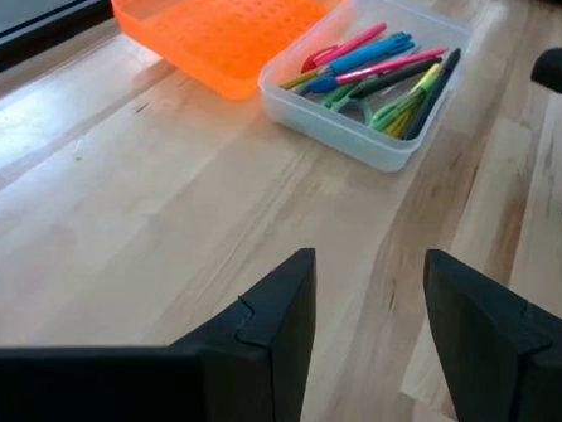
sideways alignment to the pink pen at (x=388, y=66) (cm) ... right by 3.4
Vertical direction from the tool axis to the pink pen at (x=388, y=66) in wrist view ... up
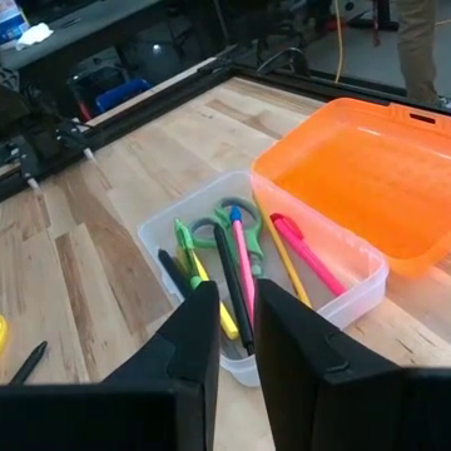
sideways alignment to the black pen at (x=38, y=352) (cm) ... left by 15.2
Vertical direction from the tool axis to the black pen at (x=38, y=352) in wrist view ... down
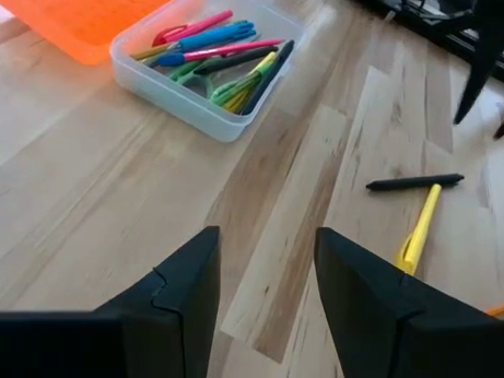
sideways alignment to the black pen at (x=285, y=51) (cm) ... right by 3.7
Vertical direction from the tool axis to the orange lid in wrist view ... up
